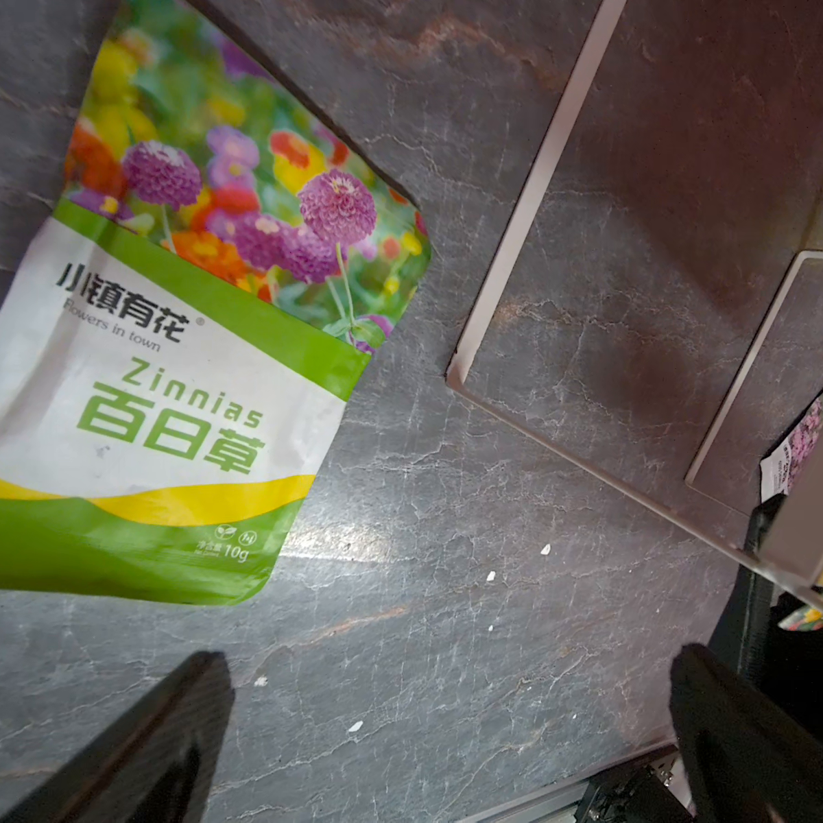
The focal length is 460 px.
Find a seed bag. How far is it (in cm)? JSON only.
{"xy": [227, 258], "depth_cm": 15.5}
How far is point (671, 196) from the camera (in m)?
0.279
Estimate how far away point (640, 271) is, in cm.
28.5
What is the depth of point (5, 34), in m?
0.121
